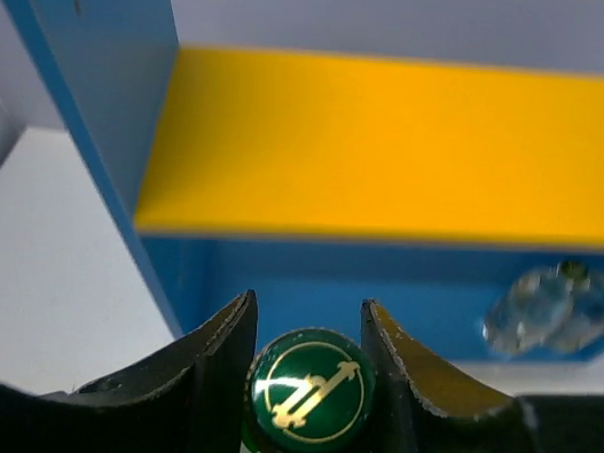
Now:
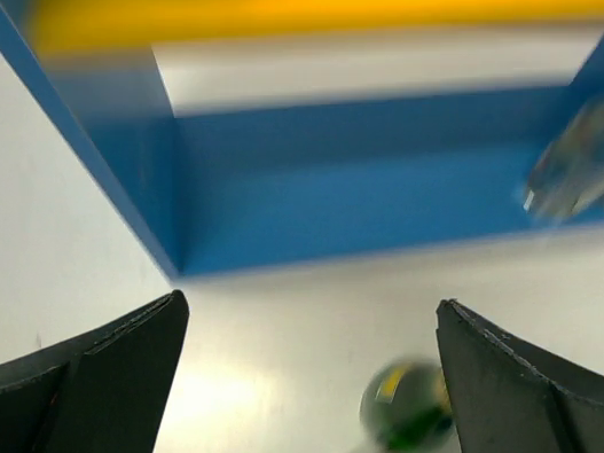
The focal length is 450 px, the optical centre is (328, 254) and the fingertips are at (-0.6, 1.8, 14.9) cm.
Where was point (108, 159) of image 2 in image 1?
[159, 278]
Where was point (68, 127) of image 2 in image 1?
[140, 257]
